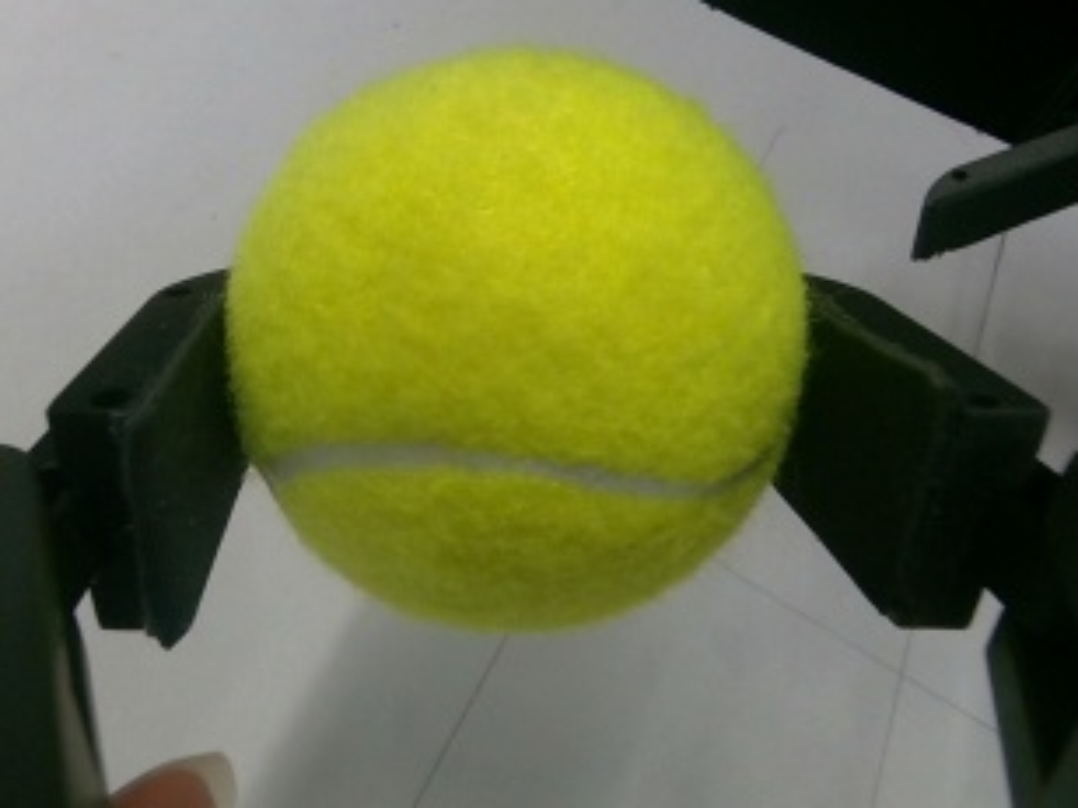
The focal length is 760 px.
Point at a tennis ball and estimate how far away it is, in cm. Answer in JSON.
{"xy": [519, 288], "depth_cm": 7.3}
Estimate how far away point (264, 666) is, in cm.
16.8
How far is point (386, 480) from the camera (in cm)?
7.9
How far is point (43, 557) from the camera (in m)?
0.063
